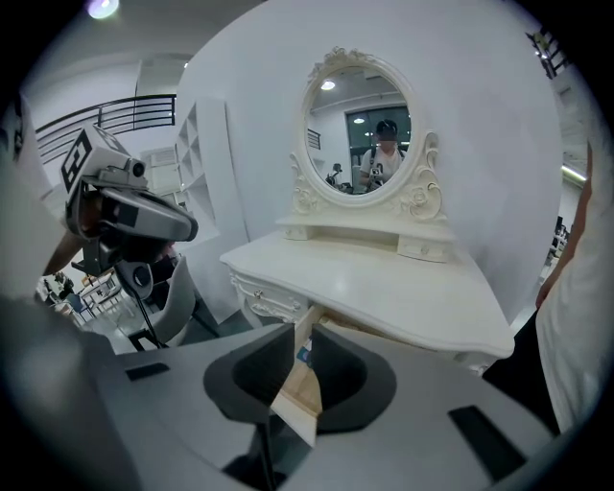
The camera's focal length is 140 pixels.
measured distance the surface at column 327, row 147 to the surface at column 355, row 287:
61 cm
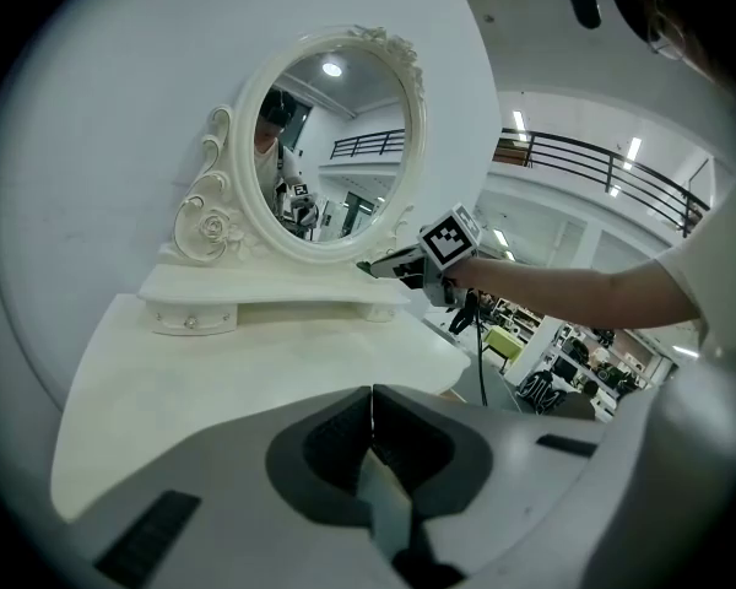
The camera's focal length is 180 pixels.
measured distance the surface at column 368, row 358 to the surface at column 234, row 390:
29 cm
